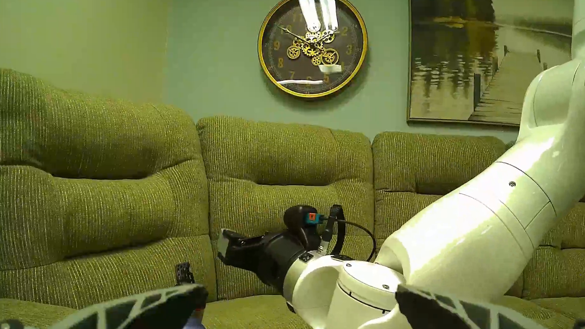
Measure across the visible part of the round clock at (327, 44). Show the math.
Real size ≈ 59.4 cm
Opposite edges: (258, 44), (366, 44)
Size in pixels = 366 - 258 = 108 px
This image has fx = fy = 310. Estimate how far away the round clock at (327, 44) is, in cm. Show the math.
Depth = focal length · real size / size in pixels = 310 · 59.4 / 108 = 170.5 cm
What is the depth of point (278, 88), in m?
1.71
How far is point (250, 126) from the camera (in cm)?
116.6
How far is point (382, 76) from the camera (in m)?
1.61
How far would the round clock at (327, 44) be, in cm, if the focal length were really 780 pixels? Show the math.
Depth = focal length · real size / size in pixels = 780 · 59.4 / 108 = 429.0 cm
